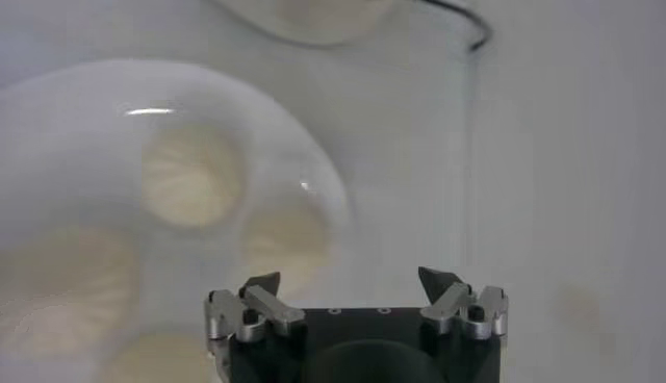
<question>Tell me how far into the scene the plate at <62, 105> sits, measured from the camera.</question>
<answer>22.8 centimetres.</answer>
<question>Would the spot at pixel <624, 104> be farther from the viewpoint than the baozi at <189, 179>?</question>
<answer>Yes.</answer>
<question>Farther one, the spot at pixel <118, 35> or the spot at pixel <565, 292>?</question>
<answer>The spot at pixel <565, 292>.</answer>
